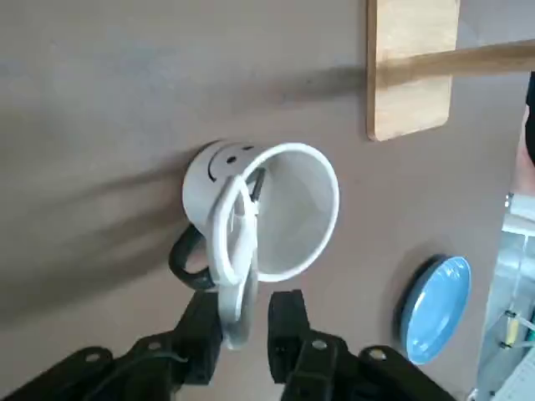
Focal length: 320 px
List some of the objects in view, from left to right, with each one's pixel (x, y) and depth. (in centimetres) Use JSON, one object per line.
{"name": "white mug", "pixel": [298, 202], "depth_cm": 26.5}
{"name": "wooden cutting board", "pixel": [398, 29], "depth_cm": 34.6}
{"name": "blue bowl", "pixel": [435, 306], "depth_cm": 57.6}
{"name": "wooden stick", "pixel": [518, 56], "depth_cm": 28.3}

